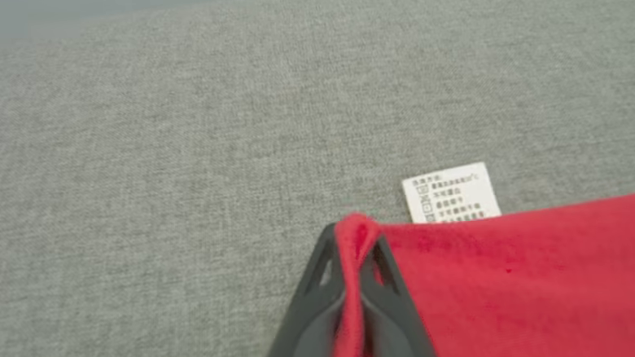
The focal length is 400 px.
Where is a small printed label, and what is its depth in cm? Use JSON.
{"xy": [451, 192], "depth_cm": 12.0}
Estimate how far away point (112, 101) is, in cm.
15.0
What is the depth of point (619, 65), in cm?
14.8
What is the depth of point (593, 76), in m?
0.14
